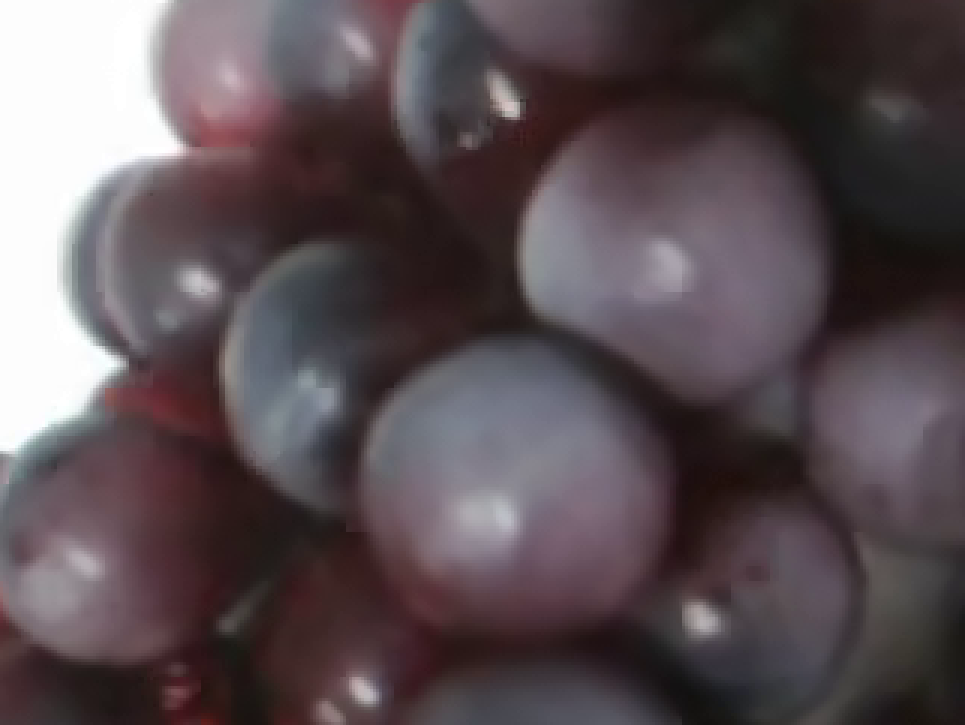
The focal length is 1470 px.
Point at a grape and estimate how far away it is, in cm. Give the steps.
Position in the image: (515, 485)
Edge pixels: (362, 487), (671, 487)
Size in pixels = 671 - 362 = 309 px
True size ≈ 2.0 cm
Distance = focal length * true size / size in pixels = 1470 * 2.0 / 309 = 9.5 cm
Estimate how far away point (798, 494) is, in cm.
10.3
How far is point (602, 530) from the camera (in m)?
0.091
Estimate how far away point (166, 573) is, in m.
0.105
